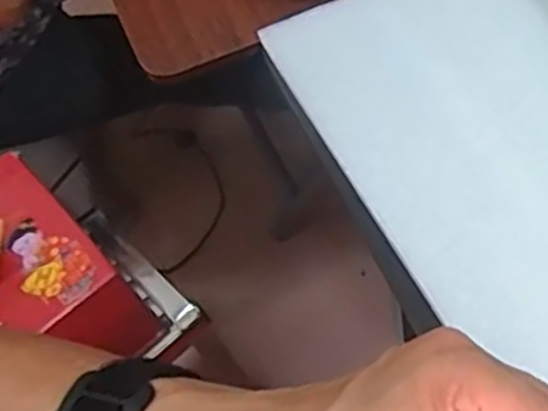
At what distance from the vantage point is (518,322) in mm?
337

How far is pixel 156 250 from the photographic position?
1.216 m

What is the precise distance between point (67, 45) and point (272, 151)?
34.7cm

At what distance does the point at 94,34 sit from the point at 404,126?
2.117 feet

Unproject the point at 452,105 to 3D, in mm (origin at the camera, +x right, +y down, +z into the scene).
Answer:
(100, -56, 403)

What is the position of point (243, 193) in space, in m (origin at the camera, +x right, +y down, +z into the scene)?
(-0.036, -0.023, 1.201)

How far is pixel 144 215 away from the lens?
47.38 inches

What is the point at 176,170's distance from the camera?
3.885 feet

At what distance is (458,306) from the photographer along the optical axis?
0.348 metres

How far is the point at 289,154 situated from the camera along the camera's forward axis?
1177 mm

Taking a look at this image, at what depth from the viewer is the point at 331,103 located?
41.7 cm

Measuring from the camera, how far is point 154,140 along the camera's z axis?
1151mm

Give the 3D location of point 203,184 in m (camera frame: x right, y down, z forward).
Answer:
(-0.095, -0.037, 1.196)

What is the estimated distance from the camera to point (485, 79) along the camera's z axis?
40.5cm
